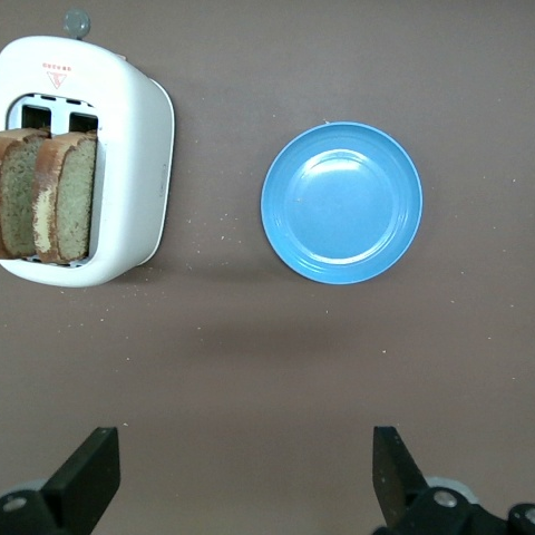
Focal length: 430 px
Using the camera's axis convention (x right, y down, z forward), give the vector in centimeters that goes from the gripper's fingertips to the slice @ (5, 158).
Answer:
(-19.2, -14.8, 15.7)
